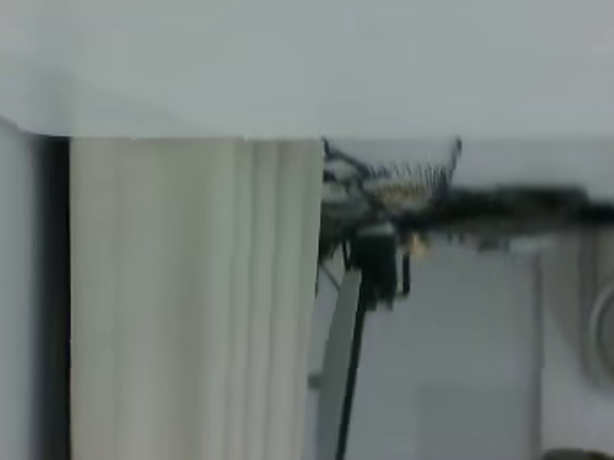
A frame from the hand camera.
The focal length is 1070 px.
Tell me the distance between the point at column 476, row 294 and the point at column 25, row 448.
1: 9.1 feet
2: 15.1 feet
1
Which has the lower depth value, the point at column 66, row 425 or the point at column 533, row 416?
1: the point at column 66, row 425
2: the point at column 533, row 416
1
Tell me the distance from the viewpoint to the point at column 455, row 450.
1: 11.4 feet
2: 5.5 feet
1
Please tell me the depth of the point at column 514, row 34 as seen from the camera.
1: 2.3 feet
2: 1.5 feet
2
Distance of the point at column 25, row 448 from the lens?
1: 2.4 feet
2: 4.5 feet
1
I'd like the distance from the camera to the point at column 464, row 298.
1: 28.5 feet
2: 11.2 feet
3: 17.8 feet
2
